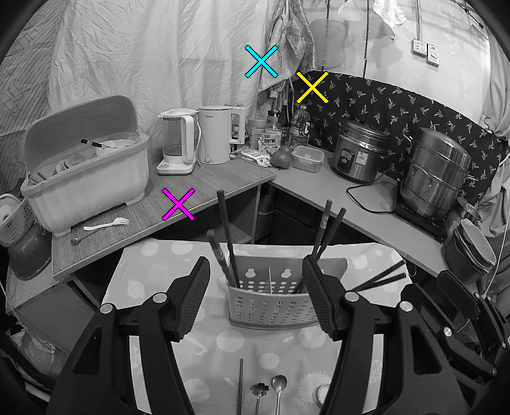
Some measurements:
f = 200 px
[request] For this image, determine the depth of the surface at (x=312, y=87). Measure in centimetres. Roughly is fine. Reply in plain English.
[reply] It's roughly 104cm from the lens.
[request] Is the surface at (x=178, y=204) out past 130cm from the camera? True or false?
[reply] false
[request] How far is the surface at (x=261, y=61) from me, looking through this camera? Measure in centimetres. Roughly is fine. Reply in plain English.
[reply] Approximately 88cm.
